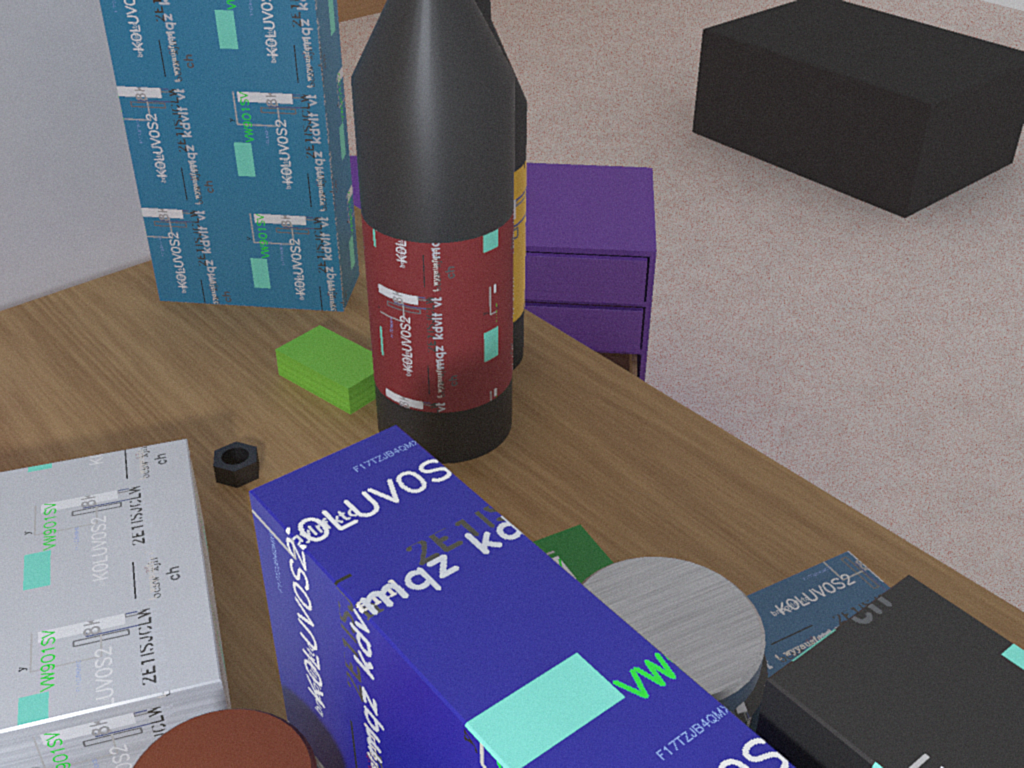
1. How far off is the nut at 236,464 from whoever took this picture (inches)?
around 26.9 inches
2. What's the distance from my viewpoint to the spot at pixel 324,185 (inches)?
around 31.2 inches
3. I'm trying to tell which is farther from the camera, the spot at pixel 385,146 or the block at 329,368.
the block at 329,368
